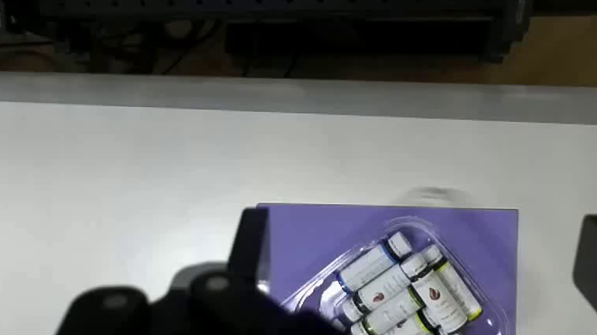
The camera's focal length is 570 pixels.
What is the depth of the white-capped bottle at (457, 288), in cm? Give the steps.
True span ≈ 8.1 cm
Edge pixels: (428, 246), (477, 316)
Apparent span = √((477 − 428)² + (316 − 246)²) = 85 px
Distance from the camera = focal length × true span / apparent span = 570 × 8.1 / 85 = 54.3 cm
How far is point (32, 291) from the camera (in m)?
0.66
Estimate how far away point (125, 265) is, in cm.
63.4
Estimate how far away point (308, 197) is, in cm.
58.8
